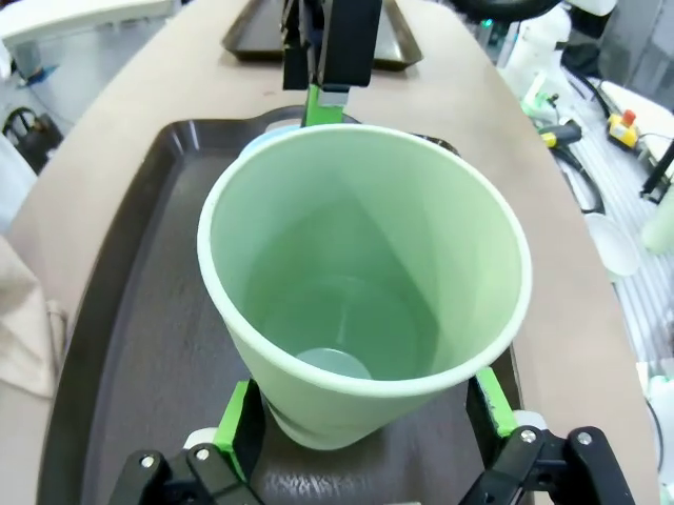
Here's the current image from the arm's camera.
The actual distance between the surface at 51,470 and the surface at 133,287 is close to 5.7 inches.
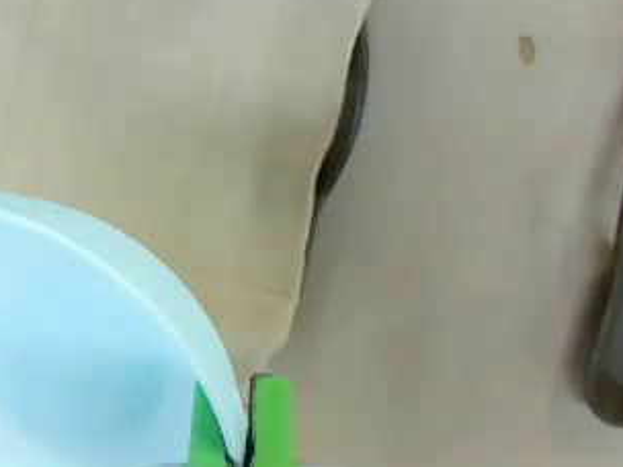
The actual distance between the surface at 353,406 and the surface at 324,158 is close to 6.2 inches.
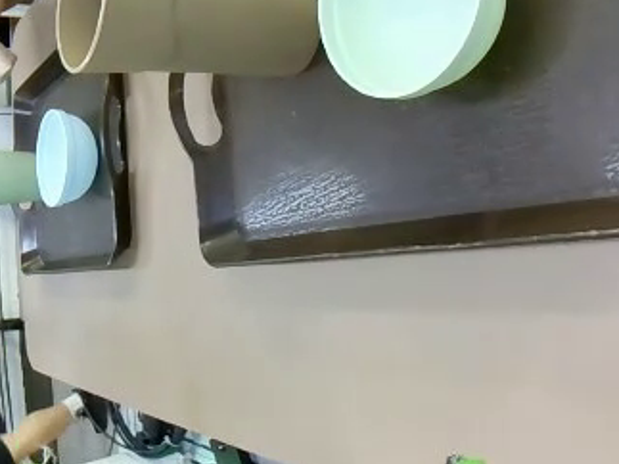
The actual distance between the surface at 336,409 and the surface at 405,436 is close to 2.6 inches.
